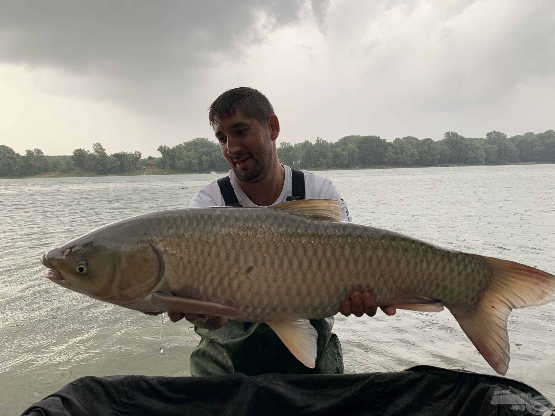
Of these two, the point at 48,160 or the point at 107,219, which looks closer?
the point at 107,219

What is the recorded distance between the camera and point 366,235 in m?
1.61

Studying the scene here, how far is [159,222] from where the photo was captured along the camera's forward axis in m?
1.58

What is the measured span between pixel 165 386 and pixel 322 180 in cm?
162

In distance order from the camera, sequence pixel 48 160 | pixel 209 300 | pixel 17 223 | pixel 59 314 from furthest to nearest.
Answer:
1. pixel 48 160
2. pixel 17 223
3. pixel 59 314
4. pixel 209 300

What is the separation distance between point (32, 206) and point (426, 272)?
1680cm

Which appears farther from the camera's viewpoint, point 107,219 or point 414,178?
point 414,178

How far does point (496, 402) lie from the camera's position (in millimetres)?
1584

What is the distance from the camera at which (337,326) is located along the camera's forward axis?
136 inches

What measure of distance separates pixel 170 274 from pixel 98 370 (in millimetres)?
1728

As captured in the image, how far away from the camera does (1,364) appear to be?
2.72 meters

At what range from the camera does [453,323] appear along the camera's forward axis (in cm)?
342

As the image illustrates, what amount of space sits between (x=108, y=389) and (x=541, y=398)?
1.82 metres

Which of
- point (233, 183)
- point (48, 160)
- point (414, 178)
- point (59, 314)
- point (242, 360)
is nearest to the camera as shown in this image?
point (242, 360)

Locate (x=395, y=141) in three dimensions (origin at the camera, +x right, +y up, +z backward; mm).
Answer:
(22287, 12583, -71000)

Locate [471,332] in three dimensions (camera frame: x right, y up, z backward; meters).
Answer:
(0.85, -0.54, -1.64)

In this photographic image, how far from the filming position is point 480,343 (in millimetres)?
1623

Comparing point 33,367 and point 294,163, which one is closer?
point 33,367

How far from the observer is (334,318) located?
3594 mm

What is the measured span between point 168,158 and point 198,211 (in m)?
65.5

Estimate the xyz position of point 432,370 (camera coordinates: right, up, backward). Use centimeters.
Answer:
(74, -78, -179)

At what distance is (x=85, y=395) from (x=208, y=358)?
72 cm

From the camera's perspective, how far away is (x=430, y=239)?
688cm
